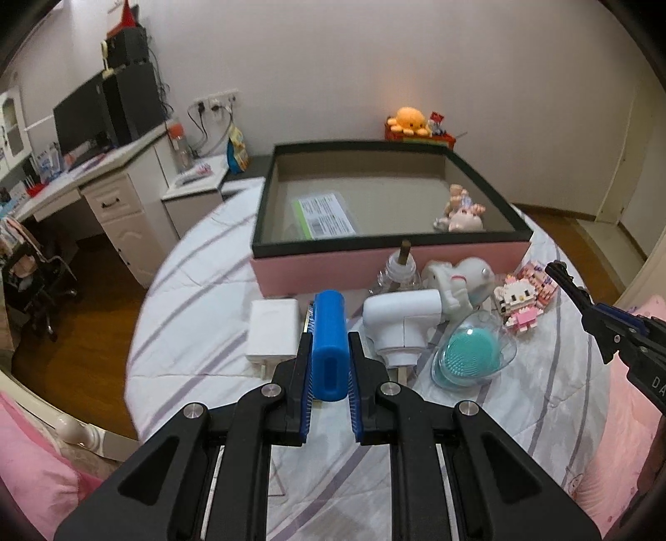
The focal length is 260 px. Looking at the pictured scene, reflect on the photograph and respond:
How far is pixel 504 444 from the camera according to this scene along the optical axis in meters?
0.044

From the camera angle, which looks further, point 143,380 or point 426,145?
point 426,145

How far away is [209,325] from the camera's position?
8.05 inches

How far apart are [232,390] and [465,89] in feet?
5.248

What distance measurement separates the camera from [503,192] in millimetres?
1483

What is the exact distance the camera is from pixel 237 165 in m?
1.081

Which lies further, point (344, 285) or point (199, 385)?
point (344, 285)

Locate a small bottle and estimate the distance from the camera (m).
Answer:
[395, 270], 0.184 m

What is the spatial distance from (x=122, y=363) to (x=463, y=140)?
216.7 cm

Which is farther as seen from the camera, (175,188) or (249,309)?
(175,188)

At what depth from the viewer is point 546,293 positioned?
193 millimetres

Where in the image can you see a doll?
(462, 212)

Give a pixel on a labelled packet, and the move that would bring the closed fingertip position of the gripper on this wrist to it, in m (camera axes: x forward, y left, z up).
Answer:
(324, 216), offset (0.117, 0.002, 0.091)

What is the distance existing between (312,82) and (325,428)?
1318mm

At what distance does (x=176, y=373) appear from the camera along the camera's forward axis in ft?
0.564

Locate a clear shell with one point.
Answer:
(470, 358)

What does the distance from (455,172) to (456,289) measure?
25.2 centimetres

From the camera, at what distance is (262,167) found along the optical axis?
3.714 ft

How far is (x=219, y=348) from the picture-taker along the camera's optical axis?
19.0 centimetres

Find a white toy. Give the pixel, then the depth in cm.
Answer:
(462,274), 18.9 cm

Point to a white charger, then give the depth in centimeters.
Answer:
(272, 328), 18.5 centimeters

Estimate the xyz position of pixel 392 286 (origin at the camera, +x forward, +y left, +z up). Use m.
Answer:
(0.193, -0.051, -0.010)

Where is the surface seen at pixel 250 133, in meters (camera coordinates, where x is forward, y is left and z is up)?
(1.143, 0.394, 0.723)
